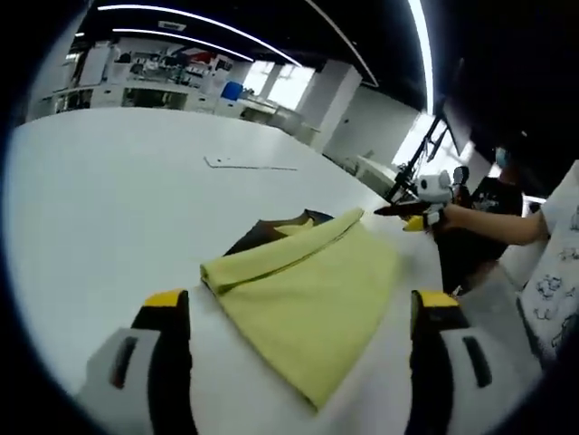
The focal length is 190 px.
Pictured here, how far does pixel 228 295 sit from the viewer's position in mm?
164

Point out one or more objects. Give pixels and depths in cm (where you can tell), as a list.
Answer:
- worktop (109,191)
- folded garment (302,289): 21.8 cm

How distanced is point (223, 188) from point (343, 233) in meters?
0.247

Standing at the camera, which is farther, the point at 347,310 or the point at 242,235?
the point at 242,235

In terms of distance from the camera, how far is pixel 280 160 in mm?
607

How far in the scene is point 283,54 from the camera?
4.353m

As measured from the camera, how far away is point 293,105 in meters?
5.150

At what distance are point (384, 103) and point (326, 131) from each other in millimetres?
2000

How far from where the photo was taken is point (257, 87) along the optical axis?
5.793 meters

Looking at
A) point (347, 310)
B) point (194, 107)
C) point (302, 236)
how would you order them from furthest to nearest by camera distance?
1. point (194, 107)
2. point (302, 236)
3. point (347, 310)

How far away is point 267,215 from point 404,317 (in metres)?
0.294

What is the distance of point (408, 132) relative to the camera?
417.8 centimetres

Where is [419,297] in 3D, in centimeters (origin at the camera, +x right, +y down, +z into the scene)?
(7.1, 5.0, 8.7)

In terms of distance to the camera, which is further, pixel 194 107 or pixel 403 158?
pixel 403 158

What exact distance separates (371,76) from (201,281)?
5.400 meters

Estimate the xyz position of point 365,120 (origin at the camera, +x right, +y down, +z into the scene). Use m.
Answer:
(1.895, -2.619, 4.754)

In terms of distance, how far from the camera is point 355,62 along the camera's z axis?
11.171 ft

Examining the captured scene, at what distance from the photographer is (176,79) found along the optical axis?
3.580 meters
